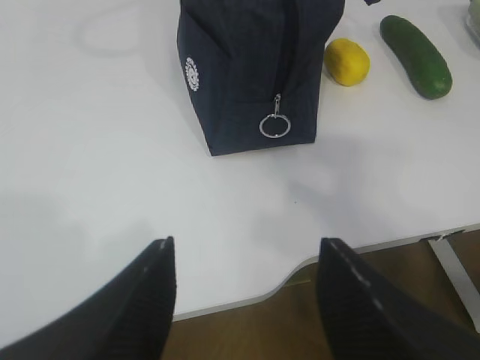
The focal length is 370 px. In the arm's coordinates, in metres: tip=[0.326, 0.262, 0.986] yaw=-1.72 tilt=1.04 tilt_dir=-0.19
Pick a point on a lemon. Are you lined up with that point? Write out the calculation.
Lemon: pixel (347, 61)
Where the gripper would land if lowered vertically: below the picture
Offset right in the picture ~ 0.131 m
Offset up in the picture ~ 0.318 m
Picture right, in the arm's axes = (cos(yaw), sin(yaw)) = (cos(-1.72), sin(-1.72)) = (-0.149, -0.989)
Picture up, in the arm's axes = (-sin(yaw), cos(yaw)) = (0.989, -0.149)
Move = offset right * picture right + offset up * picture up = 0.131 * (-0.149, -0.989) + 0.318 * (0.989, -0.149) = (0.295, -0.177) m
Goal = tip + move = (0.326, 0.262) + (0.295, -0.177) = (0.621, 0.085) m
Length of the move = sqrt(0.295**2 + (-0.177)**2) = 0.344 m
Lined up (within 0.02 m)? 0.344 >= 0.02, so no
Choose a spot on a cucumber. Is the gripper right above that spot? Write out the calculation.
Cucumber: pixel (425, 67)
Where the gripper would land if lowered vertically: below the picture
Offset right in the picture ~ 0.226 m
Offset up in the picture ~ 0.322 m
Picture right, in the arm's axes = (cos(yaw), sin(yaw)) = (cos(-1.72), sin(-1.72)) = (-0.149, -0.989)
Picture up, in the arm's axes = (-sin(yaw), cos(yaw)) = (0.989, -0.149)
Move = offset right * picture right + offset up * picture up = 0.226 * (-0.149, -0.989) + 0.322 * (0.989, -0.149) = (0.285, -0.271) m
Goal = tip + move = (0.326, 0.262) + (0.285, -0.271) = (0.611, -0.009) m
Length of the move = sqrt(0.285**2 + (-0.271)**2) = 0.393 m
Lined up (within 0.02 m)? 0.393 >= 0.02, so no
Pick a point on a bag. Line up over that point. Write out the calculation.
Bag: pixel (250, 54)
Where the gripper would land if lowered vertically: below the picture
Offset right in the picture ~ 0.008 m
Offset up in the picture ~ 0.200 m
Picture right, in the arm's axes = (cos(yaw), sin(yaw)) = (cos(-1.72), sin(-1.72)) = (-0.149, -0.989)
Picture up, in the arm's axes = (-sin(yaw), cos(yaw)) = (0.989, -0.149)
Move = offset right * picture right + offset up * picture up = 0.008 * (-0.149, -0.989) + 0.200 * (0.989, -0.149) = (0.197, -0.038) m
Goal = tip + move = (0.326, 0.262) + (0.197, -0.038) = (0.523, 0.224) m
Length of the move = sqrt(0.197**2 + (-0.038)**2) = 0.201 m
Lined up already (within 0.02 m)? 0.201 >= 0.02, so no
